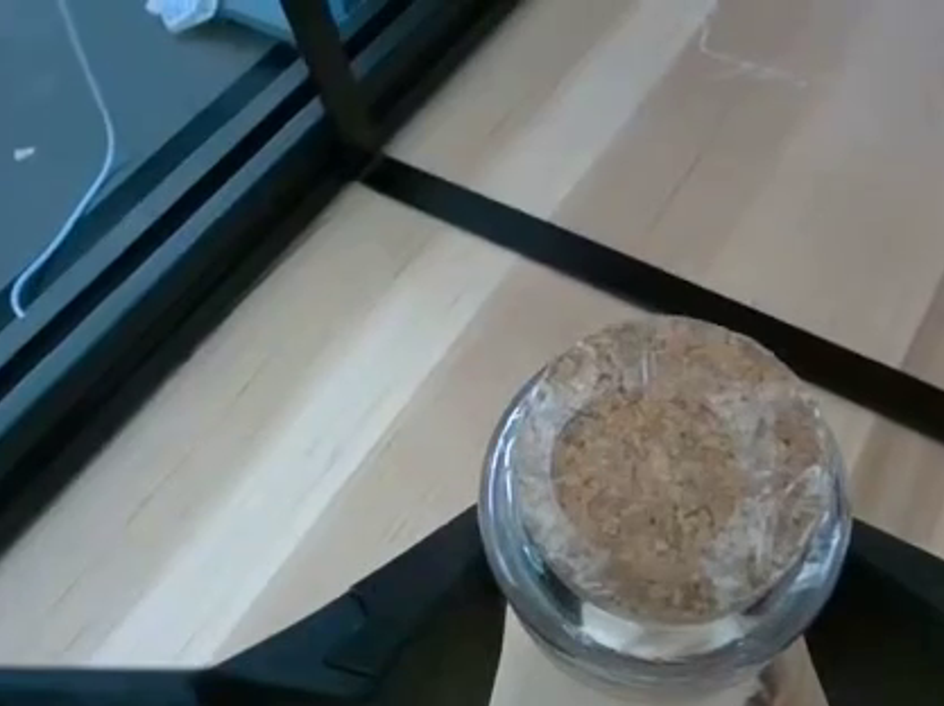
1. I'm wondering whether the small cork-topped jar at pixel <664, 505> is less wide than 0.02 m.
No
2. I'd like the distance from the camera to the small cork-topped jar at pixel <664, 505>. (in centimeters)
7.5 cm
